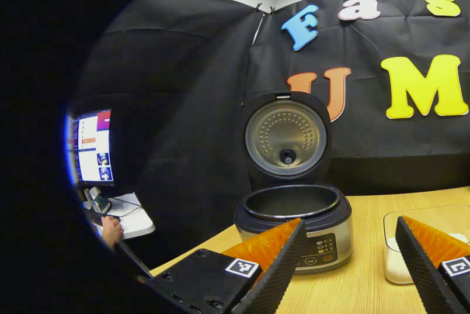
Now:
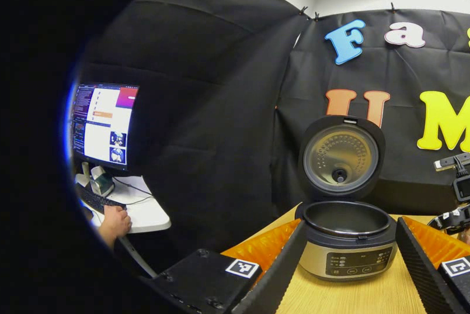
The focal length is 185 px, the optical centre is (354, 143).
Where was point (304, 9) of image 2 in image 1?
[258, 6]
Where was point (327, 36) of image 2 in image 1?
[283, 26]
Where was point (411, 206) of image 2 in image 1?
[390, 184]
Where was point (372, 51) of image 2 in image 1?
[327, 31]
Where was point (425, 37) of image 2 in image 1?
[380, 8]
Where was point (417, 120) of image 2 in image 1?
[382, 90]
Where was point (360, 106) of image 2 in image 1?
[322, 86]
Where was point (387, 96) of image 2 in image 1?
[347, 71]
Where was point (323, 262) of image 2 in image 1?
hidden
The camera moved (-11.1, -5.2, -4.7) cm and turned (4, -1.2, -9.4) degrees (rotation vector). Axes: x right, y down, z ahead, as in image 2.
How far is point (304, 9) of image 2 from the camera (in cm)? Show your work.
In image 1: (258, 6)
Lens distortion: too large to triangulate
Estimated depth ≈ 89.9 cm
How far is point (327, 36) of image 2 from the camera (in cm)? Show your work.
In image 1: (283, 26)
Lens distortion: too large to triangulate
Estimated depth ≈ 93.1 cm
